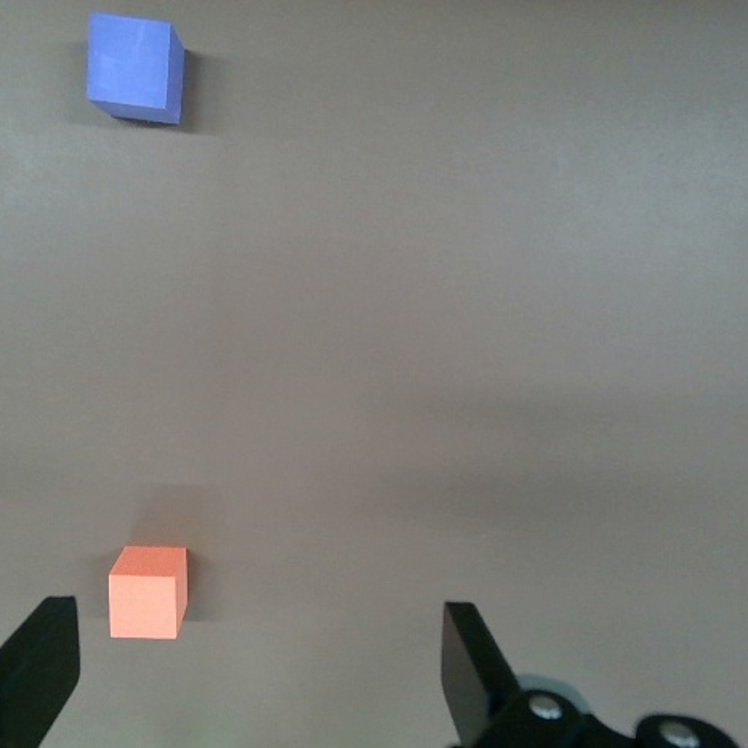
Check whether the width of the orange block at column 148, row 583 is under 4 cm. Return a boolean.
False
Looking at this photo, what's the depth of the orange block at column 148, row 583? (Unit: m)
Depth: 0.556 m.
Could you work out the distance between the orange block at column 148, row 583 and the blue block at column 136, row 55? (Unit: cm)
Around 43.5 cm, point to point.
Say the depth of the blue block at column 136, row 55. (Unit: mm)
The depth is 454 mm.
